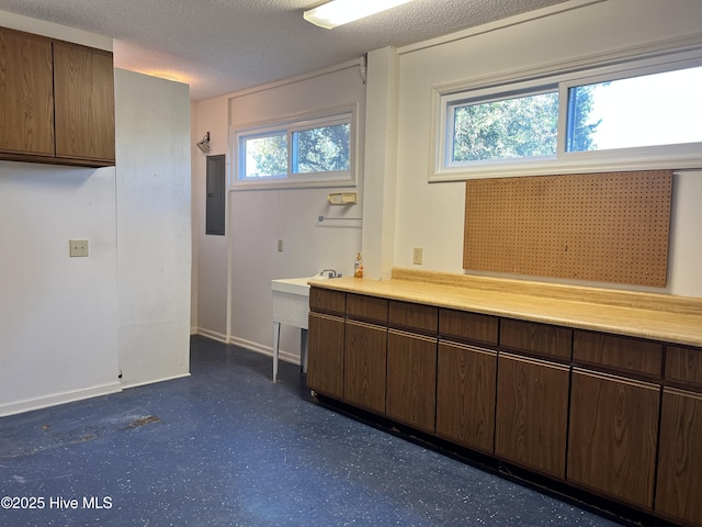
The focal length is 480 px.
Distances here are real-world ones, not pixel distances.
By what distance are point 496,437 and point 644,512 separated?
26.8 inches

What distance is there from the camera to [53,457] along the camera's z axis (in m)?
2.61

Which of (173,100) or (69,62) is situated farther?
(173,100)

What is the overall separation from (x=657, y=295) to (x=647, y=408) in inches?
28.5

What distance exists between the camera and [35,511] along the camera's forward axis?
2.12 m

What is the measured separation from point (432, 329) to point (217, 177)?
343cm

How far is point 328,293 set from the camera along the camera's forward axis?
3352mm

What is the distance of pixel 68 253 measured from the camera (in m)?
3.40

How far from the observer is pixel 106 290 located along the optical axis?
142 inches

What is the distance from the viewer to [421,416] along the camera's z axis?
2816mm

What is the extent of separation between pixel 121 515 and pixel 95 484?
1.13 feet

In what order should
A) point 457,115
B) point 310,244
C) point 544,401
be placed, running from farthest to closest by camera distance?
point 310,244, point 457,115, point 544,401

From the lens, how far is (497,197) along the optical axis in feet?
10.1

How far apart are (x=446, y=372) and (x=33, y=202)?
115 inches

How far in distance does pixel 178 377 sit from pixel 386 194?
7.56ft

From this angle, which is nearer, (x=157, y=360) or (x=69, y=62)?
(x=69, y=62)

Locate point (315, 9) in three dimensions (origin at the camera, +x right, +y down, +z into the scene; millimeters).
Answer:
(-212, -1510, 2852)

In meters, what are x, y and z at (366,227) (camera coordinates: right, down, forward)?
(0.12, -0.28, 3.75)

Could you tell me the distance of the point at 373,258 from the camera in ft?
12.2

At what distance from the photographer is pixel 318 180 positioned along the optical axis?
4285 mm

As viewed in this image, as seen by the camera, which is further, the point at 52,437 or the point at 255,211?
the point at 255,211

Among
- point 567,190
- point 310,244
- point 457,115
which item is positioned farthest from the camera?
point 310,244

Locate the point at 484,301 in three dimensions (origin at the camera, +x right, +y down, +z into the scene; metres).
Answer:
(0.75, 0.21, 2.69)
